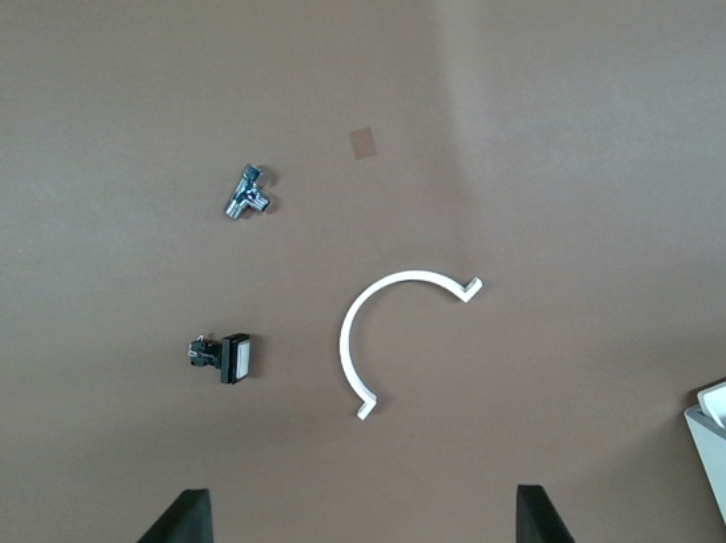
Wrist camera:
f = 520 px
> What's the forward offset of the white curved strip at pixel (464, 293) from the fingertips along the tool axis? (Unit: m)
Around 0.390m.
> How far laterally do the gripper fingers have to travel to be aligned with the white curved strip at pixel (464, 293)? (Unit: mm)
Right: 79mm.
